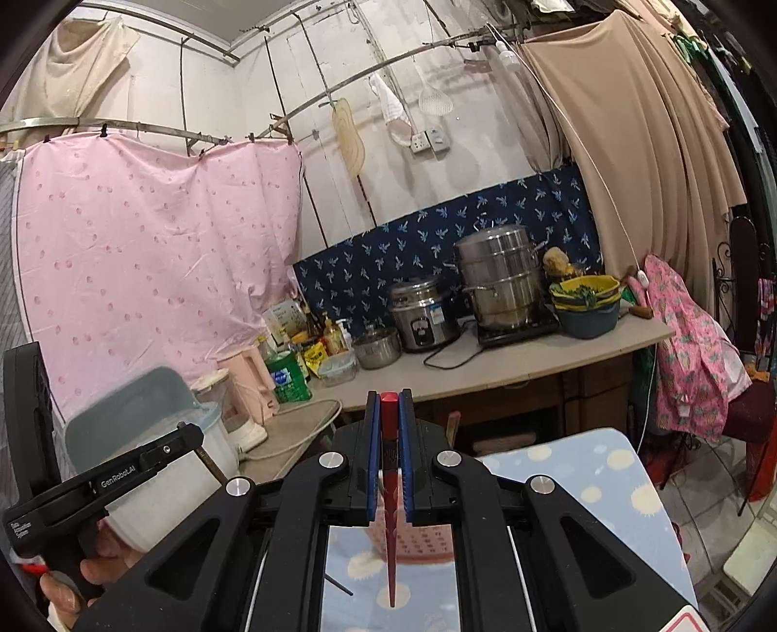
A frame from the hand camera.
<question>If you stood facing the lens, would the green bottle at column 289, row 377 be on your right compared to the rice cooker?</question>
<answer>Yes.</answer>
<question>Which way should I push the rice cooker to get it farther from the green bottle at column 289, row 377: right or left, from the camera's view?</question>
<answer>Right.</answer>
